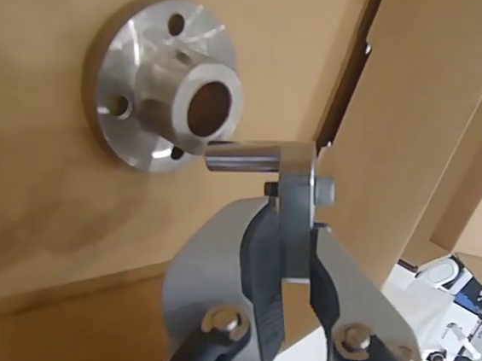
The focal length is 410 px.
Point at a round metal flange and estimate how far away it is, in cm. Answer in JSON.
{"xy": [168, 94], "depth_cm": 11.8}
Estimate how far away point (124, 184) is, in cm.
14.6
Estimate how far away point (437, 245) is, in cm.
55.1
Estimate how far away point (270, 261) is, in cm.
12.2
